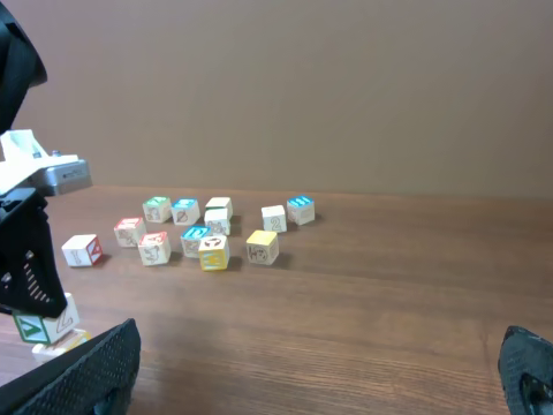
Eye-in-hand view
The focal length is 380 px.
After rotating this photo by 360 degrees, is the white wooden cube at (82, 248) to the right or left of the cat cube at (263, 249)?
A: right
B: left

B

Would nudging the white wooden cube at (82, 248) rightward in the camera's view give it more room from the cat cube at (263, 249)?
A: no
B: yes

A

